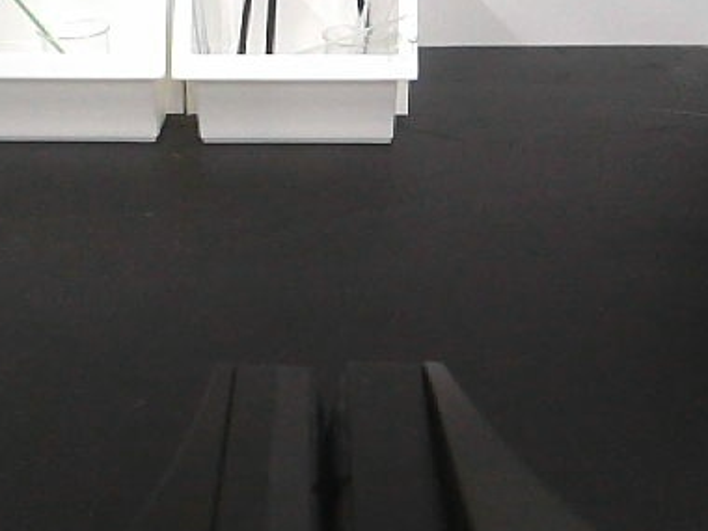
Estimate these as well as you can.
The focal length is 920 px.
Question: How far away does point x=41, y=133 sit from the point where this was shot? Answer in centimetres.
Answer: 59.5

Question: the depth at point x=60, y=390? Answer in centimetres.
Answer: 38.0

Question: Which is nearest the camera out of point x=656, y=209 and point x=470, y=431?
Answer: point x=470, y=431

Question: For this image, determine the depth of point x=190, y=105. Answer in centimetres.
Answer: 60.2

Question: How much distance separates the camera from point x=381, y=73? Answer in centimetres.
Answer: 57.6

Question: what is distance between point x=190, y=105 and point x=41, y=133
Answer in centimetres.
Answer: 9.9

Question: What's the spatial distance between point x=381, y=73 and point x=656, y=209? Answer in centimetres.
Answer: 18.5

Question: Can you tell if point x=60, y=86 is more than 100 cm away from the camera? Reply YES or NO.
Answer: NO

